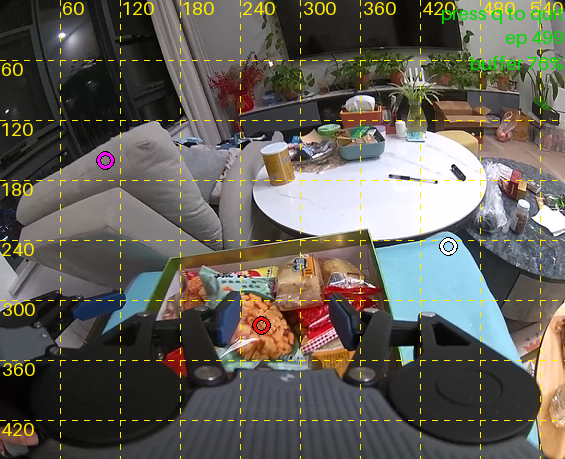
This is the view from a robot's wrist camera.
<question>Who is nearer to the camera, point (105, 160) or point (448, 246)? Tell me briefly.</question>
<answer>The closer one is point (448, 246).</answer>
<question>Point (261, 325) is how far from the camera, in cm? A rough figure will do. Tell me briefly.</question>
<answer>I'd say 21 centimetres.</answer>
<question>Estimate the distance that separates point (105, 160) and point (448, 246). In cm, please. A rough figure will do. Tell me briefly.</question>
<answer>That's roughly 61 centimetres.</answer>
